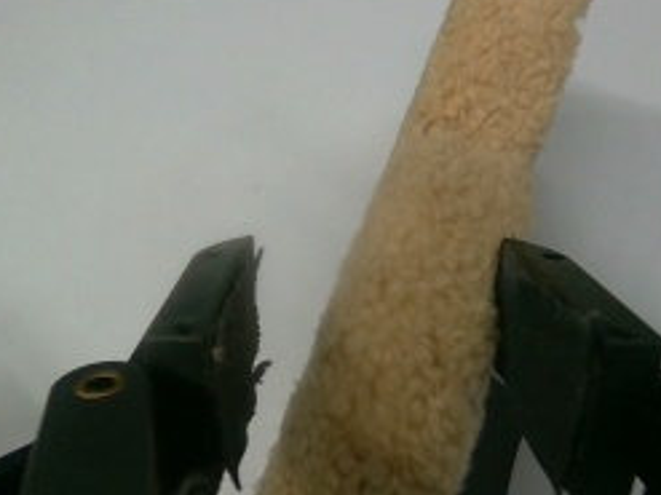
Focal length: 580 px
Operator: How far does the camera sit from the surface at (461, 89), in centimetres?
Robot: 12.8 cm
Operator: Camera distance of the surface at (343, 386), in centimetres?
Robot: 9.0 cm
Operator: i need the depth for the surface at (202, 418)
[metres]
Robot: 0.075 m
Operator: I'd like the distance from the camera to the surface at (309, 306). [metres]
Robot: 0.240 m
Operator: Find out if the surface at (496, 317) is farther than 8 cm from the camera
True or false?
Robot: true
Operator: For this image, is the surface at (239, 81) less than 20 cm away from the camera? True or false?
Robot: false
